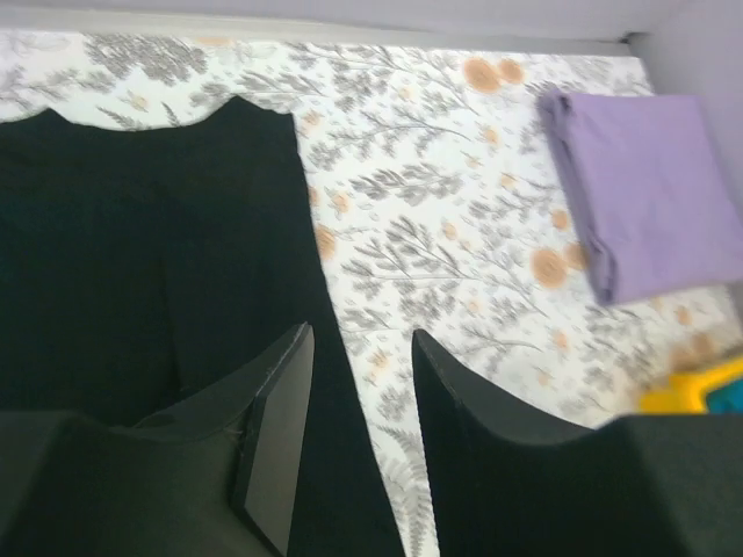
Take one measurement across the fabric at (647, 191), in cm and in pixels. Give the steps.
Physical size ≈ 20.7 cm
Edge pixels: (620, 98), (677, 289)
Size in the image = sqrt((677 - 620)^2 + (289 - 98)^2) = 199 px
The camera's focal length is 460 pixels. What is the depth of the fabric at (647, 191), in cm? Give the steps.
Distance from the camera = focal length * physical size / size in the image = 460 * 20.7 / 199 = 47.8 cm
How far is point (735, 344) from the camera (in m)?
0.484
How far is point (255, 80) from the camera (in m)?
0.363
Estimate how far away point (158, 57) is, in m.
0.340
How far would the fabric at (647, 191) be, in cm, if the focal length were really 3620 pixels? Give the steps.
Distance from the camera = focal length * physical size / size in the image = 3620 * 20.7 / 199 = 376.6 cm
